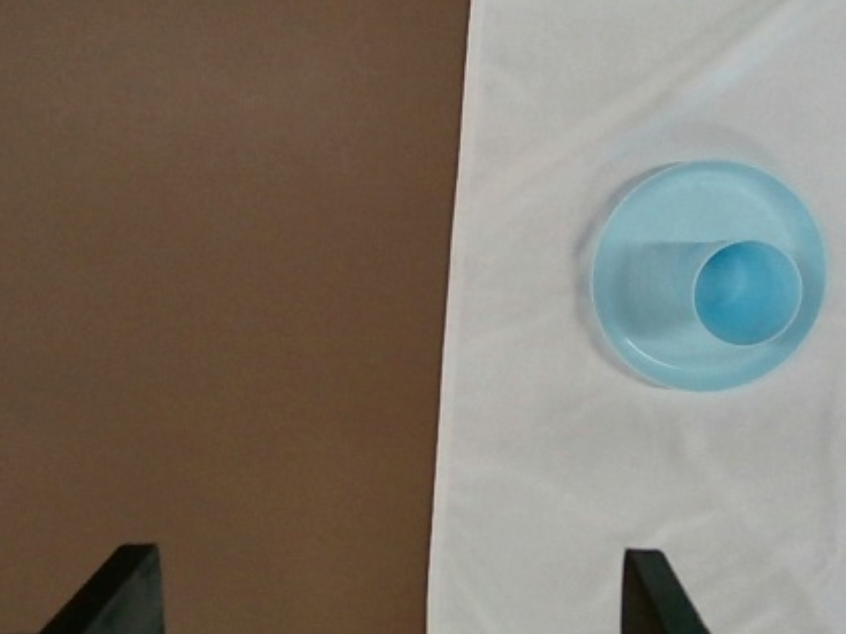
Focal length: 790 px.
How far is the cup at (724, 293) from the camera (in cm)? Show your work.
Real size ≈ 13.0 cm
Endpoints: (626, 293), (802, 293)
Size in the image = 802 - 626 = 176 px
Depth = focal length · real size / size in the image = 790 · 13.0 / 176 = 58.4 cm
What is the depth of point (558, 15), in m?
0.605
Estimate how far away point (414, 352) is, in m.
0.649
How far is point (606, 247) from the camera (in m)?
0.627
